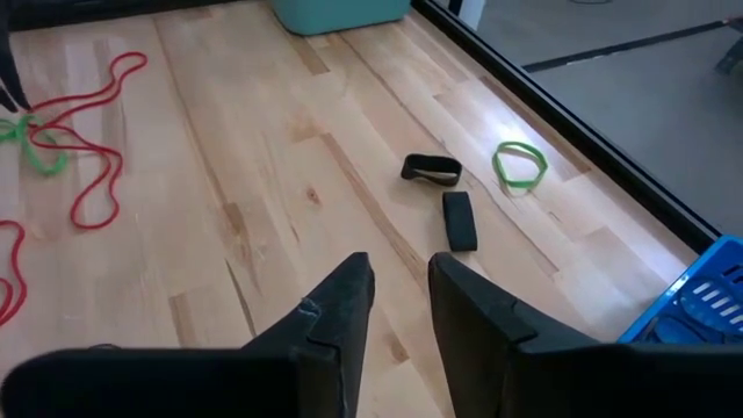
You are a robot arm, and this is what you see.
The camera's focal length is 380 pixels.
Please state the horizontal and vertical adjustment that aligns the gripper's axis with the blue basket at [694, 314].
right 23.6 centimeters and down 12.1 centimeters
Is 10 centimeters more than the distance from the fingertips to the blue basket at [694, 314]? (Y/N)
N
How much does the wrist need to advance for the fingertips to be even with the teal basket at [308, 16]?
41.6 centimeters
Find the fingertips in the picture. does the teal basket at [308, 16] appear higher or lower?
higher
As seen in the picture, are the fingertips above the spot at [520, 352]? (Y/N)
Y
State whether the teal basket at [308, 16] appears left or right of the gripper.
left
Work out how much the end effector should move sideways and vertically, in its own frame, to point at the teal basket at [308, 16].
left 8.6 centimeters and up 10.9 centimeters
